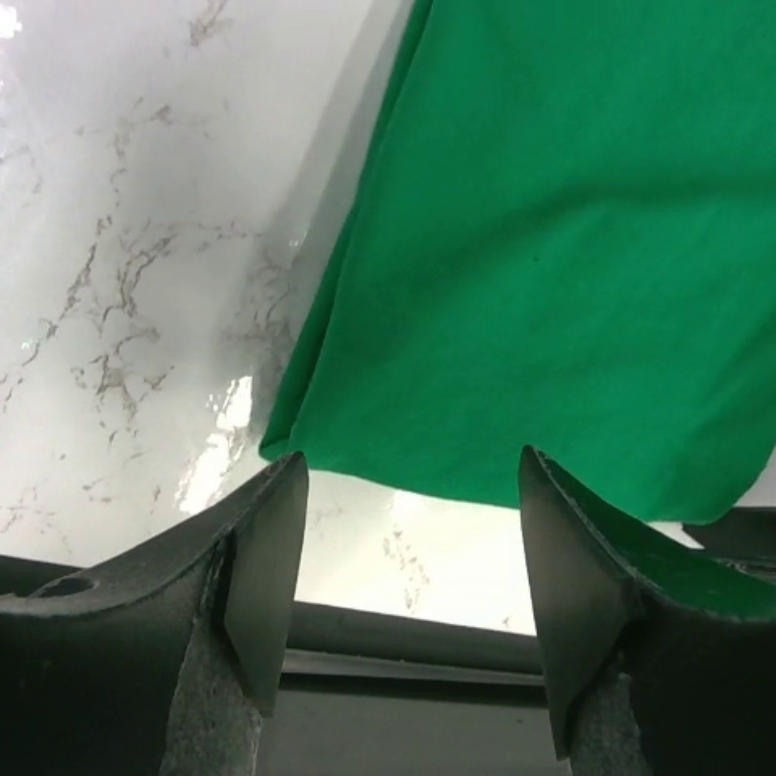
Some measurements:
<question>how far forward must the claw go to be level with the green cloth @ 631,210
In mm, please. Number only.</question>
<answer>80</answer>
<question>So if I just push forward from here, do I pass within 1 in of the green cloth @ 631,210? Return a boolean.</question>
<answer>false</answer>
